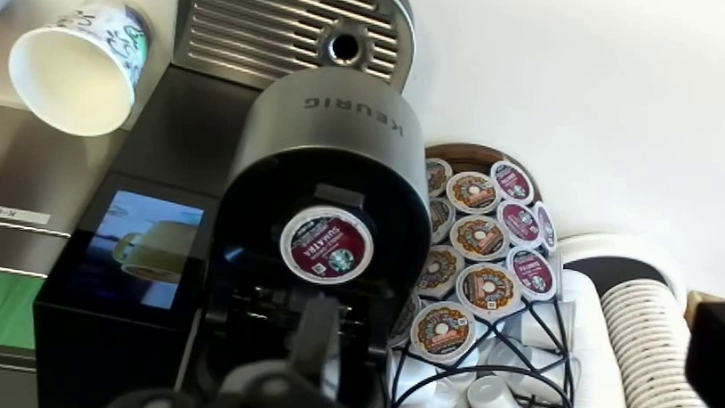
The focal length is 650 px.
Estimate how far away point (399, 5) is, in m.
0.525
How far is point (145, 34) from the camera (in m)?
0.551
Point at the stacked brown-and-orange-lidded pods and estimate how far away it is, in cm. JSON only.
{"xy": [488, 288], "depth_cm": 49.7}
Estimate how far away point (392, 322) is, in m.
0.398
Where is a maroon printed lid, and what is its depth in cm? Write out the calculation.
Pixel: (326, 244)
Endpoints: (285, 225), (367, 265)
Apparent size = sqrt((367 - 285)^2 + (265 - 225)^2) = 91 px
True size ≈ 5.0 cm
Depth = focal length * true size / apparent size = 650 * 5.0 / 91 = 35.7 cm
